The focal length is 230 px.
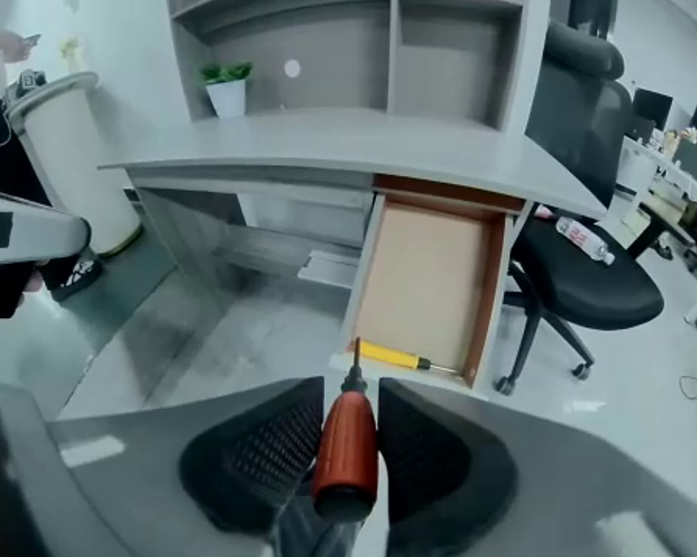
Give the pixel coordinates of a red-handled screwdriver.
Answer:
(343,447)

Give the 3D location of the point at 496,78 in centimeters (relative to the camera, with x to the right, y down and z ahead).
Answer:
(35.5, -47.5, 39.7)

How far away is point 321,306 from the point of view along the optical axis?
39.58 inches

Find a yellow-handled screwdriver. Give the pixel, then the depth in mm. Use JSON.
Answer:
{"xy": [398, 359], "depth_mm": 336}

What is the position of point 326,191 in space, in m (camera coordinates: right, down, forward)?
(-0.033, -0.131, 0.339)

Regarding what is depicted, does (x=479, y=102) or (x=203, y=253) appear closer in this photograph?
(x=479, y=102)

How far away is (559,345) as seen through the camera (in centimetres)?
80.2

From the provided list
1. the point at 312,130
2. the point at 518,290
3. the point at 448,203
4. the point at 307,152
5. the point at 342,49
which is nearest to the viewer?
the point at 307,152

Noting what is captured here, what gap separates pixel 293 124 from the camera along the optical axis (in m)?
0.415

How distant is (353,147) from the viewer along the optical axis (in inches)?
11.44

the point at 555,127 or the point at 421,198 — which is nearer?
the point at 421,198

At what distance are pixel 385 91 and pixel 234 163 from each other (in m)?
0.466

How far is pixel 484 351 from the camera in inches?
11.14

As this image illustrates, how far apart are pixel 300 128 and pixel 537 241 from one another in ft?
2.235

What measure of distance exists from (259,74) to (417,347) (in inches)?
33.07

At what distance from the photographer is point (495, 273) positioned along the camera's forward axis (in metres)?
0.298

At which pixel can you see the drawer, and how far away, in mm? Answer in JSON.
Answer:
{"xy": [429, 270], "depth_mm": 356}

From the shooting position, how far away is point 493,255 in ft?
1.030

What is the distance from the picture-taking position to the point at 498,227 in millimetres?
310

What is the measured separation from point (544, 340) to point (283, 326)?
1.112m
